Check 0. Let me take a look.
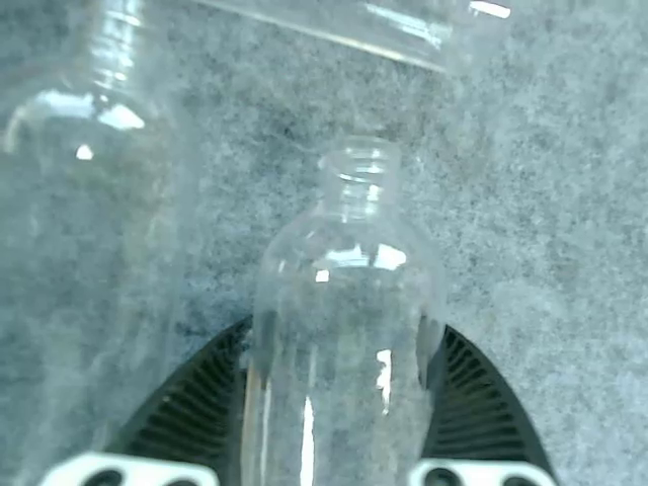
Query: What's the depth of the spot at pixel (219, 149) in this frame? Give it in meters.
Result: Approx. 0.126 m
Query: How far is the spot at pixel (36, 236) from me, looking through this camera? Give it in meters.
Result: Approx. 0.116 m
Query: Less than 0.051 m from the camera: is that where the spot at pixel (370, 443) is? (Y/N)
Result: N
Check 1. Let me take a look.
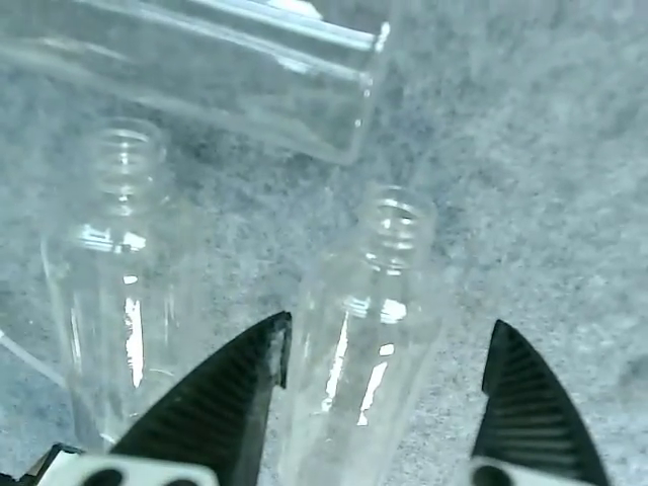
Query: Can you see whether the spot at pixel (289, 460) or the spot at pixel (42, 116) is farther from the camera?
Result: The spot at pixel (289, 460)
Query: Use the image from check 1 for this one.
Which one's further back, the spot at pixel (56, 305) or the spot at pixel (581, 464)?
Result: The spot at pixel (56, 305)
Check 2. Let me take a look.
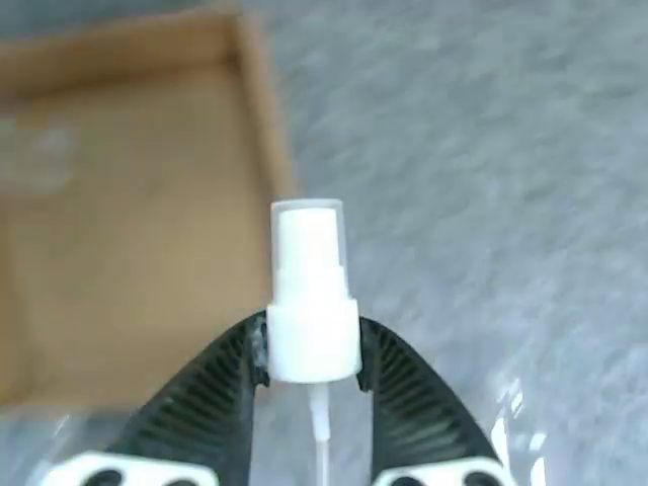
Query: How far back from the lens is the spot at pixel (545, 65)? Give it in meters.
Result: Approx. 0.210 m
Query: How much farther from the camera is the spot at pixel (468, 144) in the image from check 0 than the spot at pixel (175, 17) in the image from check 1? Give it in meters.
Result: 0.023 m
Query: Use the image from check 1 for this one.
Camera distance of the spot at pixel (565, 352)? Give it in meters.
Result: Approx. 0.159 m
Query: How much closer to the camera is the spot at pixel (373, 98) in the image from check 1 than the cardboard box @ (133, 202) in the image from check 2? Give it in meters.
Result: 0.098 m
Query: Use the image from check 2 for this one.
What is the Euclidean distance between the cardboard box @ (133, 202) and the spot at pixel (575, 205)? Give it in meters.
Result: Approx. 0.210 m
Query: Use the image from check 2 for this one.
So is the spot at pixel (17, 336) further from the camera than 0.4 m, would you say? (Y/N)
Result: N
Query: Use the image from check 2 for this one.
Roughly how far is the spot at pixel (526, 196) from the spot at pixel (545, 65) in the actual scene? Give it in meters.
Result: Approx. 0.061 m
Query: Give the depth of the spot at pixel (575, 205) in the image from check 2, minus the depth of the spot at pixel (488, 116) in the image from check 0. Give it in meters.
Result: 0.072 m
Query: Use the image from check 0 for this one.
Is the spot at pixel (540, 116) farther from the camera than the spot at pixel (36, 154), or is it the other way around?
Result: The spot at pixel (540, 116)
